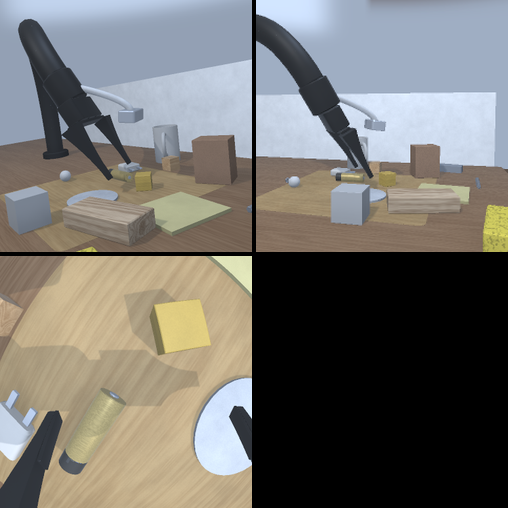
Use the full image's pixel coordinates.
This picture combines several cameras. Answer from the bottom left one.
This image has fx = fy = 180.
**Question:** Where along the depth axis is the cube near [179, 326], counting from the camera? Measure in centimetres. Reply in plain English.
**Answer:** The cube near [179, 326] is at a depth of 9.5 cm.

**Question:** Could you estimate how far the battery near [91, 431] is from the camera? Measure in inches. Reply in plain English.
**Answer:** Measured from the camera, the battery near [91, 431] is 4.4 in away.

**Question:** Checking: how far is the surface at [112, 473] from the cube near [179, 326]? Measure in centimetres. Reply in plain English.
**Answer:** The straight-line distance between the surface at [112, 473] and the cube near [179, 326] is 12.7 cm.

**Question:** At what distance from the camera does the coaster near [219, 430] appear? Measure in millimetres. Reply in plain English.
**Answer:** The estimated depth of the coaster near [219, 430] from the camera is 126 mm.

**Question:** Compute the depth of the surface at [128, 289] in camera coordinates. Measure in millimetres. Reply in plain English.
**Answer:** The surface at [128, 289] lies at roughly 121 mm from the camera.

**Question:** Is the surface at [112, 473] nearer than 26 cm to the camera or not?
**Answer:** Yes

